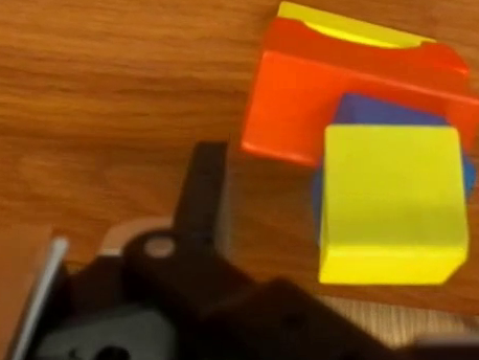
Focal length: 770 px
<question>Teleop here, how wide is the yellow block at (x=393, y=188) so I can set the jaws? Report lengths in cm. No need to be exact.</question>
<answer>3 centimeters</answer>
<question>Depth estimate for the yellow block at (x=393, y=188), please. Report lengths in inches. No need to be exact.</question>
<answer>7 inches</answer>
